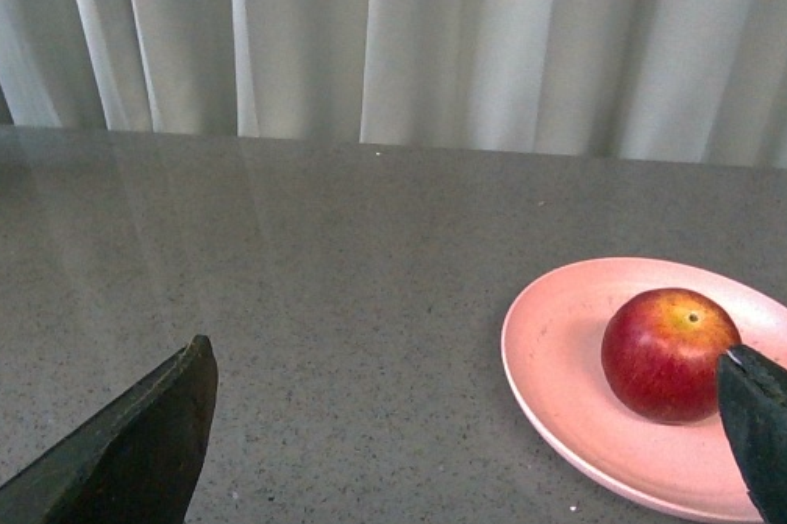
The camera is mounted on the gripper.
Question: Which image direction, left or right, takes a centred tool toward the apple?
A: left
B: right
Answer: B

Question: If you faced the camera, which of your ears, left or right, would be nearer to the plate seen at x=662, y=484?
A: right
B: left
Answer: B

